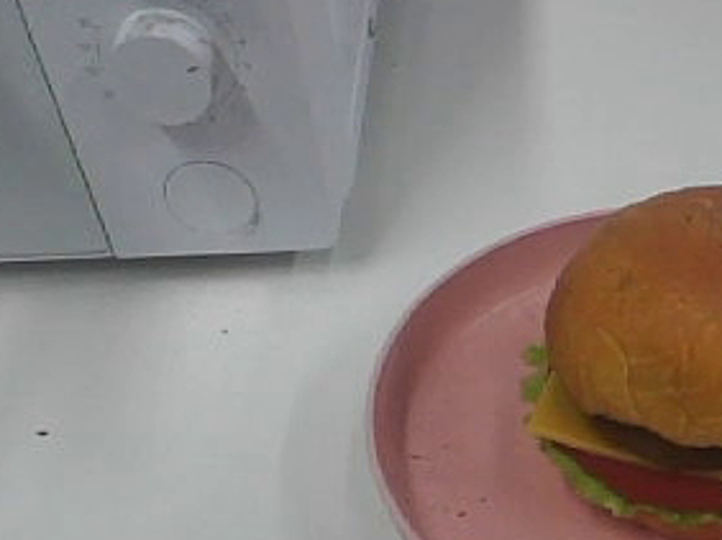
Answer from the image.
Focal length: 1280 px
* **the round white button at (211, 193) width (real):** 34 mm
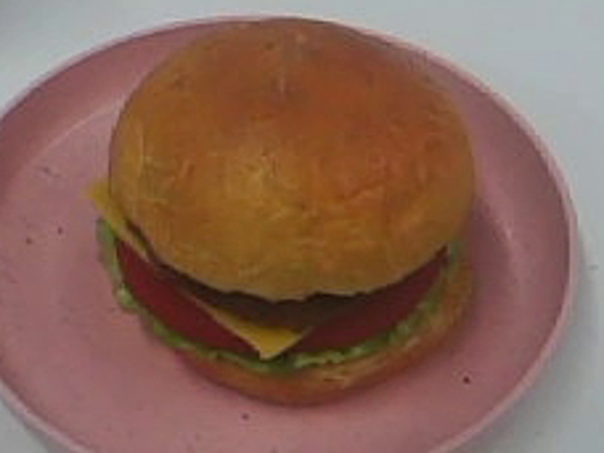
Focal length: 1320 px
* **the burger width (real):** 110 mm
